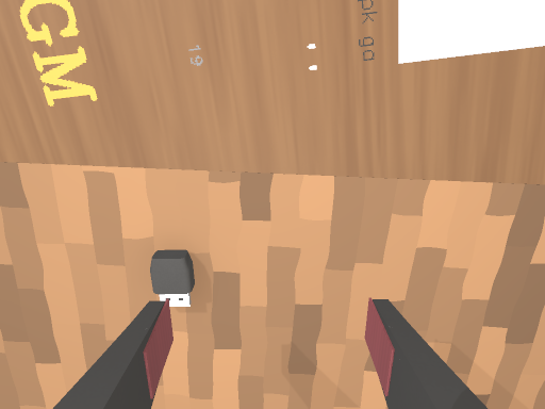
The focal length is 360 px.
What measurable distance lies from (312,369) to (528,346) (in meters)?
0.113

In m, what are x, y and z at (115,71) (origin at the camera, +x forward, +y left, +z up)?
(0.145, 0.063, 0.053)

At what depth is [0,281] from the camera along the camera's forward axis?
0.589ft

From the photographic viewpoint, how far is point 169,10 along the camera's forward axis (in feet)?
0.451

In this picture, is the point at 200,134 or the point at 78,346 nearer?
the point at 200,134

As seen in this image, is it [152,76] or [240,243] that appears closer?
[152,76]

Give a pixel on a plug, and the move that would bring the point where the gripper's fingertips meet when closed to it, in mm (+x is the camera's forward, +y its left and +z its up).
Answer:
(172, 276), offset (37, 44, 8)

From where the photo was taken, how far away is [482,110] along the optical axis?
0.488 ft

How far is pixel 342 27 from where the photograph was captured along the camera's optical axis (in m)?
0.139

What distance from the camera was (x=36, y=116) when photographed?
0.498 feet

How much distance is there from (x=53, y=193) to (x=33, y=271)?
44mm

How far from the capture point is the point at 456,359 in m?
0.193

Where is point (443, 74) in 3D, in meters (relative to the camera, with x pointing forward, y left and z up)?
(0.144, -0.068, 0.052)

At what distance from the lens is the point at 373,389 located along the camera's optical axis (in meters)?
0.200

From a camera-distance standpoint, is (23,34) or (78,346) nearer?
(23,34)

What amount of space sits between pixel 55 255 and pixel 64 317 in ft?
0.119

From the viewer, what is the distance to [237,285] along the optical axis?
0.586 feet

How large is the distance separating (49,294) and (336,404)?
16.4 centimetres
